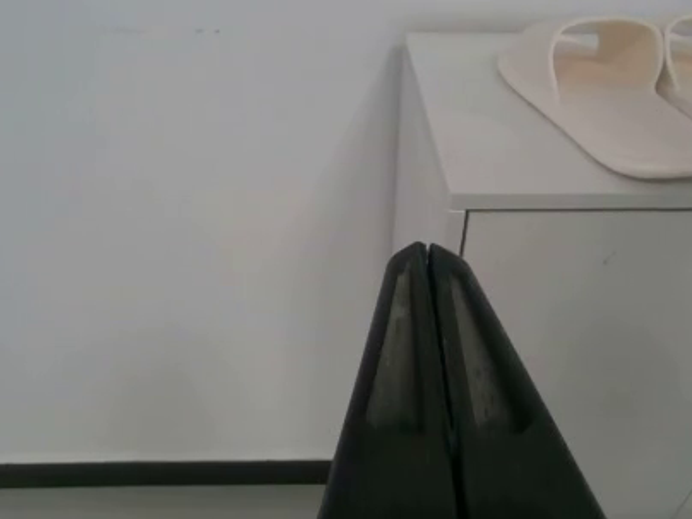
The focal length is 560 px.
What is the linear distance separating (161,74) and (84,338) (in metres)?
0.276

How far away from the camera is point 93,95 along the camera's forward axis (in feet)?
1.202

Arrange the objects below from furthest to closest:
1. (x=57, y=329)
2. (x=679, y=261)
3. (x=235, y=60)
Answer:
(x=57, y=329) → (x=235, y=60) → (x=679, y=261)

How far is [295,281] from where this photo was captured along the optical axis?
0.465 meters

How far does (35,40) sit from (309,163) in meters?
0.177

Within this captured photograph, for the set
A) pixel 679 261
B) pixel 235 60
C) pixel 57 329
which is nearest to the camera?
pixel 679 261

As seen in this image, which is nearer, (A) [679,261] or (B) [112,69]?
(A) [679,261]

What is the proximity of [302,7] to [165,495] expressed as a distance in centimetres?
62.0

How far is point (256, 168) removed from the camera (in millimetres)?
397

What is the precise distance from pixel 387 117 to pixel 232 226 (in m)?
0.147

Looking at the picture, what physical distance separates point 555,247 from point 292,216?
0.829 feet

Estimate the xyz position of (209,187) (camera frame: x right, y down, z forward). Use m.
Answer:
(-0.095, -0.050, 0.407)

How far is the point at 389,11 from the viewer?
330 mm

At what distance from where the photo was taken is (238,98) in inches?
14.33

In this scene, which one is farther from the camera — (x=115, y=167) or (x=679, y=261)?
(x=115, y=167)

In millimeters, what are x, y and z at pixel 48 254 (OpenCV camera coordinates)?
(-232, -3, 453)

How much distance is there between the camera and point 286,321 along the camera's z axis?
499 millimetres

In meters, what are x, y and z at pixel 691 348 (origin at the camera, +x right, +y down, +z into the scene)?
(0.152, 0.039, 0.234)

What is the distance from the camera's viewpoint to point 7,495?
0.705 m

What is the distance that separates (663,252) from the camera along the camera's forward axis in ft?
0.649

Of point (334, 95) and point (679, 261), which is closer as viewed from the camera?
point (679, 261)

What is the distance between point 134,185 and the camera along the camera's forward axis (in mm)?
407

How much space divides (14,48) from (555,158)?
0.327 m
